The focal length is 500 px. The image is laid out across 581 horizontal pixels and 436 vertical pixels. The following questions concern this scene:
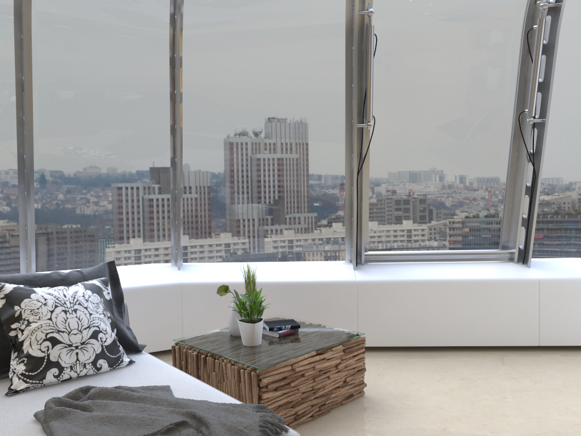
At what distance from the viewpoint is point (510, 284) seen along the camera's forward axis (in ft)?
14.1

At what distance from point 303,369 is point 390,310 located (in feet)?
5.27

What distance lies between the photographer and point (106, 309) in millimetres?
2859

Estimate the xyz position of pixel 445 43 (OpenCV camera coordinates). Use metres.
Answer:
(1.30, -1.46, 4.22)

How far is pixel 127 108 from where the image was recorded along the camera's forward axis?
4302 millimetres

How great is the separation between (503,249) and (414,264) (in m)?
0.83

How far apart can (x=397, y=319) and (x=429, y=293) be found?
0.35 m

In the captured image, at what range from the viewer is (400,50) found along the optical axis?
4.26 m

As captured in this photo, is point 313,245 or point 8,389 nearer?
point 8,389

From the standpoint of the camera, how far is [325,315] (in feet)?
14.4

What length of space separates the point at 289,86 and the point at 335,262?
1.70 metres

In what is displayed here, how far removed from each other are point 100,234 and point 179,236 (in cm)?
70

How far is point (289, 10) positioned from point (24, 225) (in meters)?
2.82

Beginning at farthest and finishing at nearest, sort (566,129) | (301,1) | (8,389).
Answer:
(566,129)
(301,1)
(8,389)

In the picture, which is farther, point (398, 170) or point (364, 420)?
point (398, 170)

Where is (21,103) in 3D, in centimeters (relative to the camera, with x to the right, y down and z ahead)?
(-208, -89, 390)

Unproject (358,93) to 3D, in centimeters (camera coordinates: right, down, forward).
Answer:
(59, -107, 435)

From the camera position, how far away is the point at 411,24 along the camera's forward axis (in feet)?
13.7

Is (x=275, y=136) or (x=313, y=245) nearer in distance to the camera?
(x=275, y=136)

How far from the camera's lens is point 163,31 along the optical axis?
4.23 metres

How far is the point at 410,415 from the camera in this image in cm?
308

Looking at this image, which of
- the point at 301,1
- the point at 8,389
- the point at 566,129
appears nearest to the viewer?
the point at 8,389

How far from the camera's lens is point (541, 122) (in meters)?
4.12
